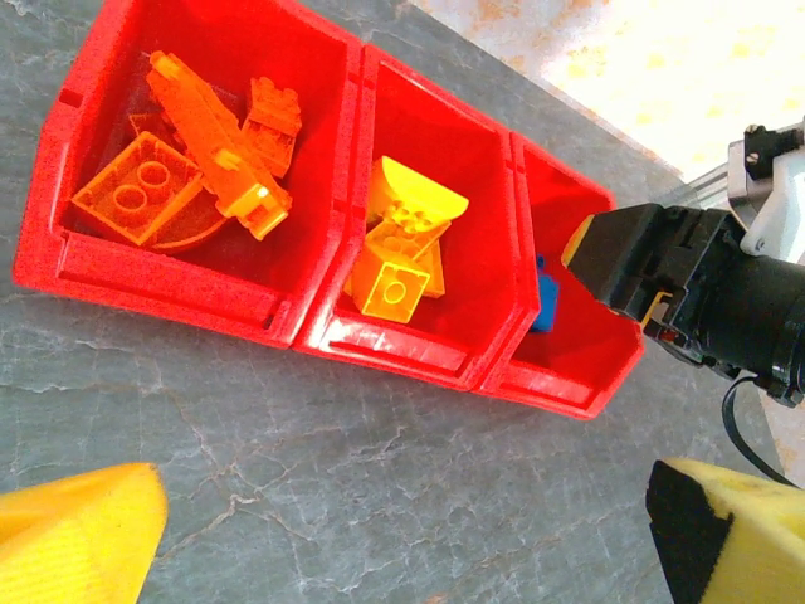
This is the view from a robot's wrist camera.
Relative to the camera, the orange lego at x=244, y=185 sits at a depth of 219 millimetres.
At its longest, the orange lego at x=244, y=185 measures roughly 100 millimetres.
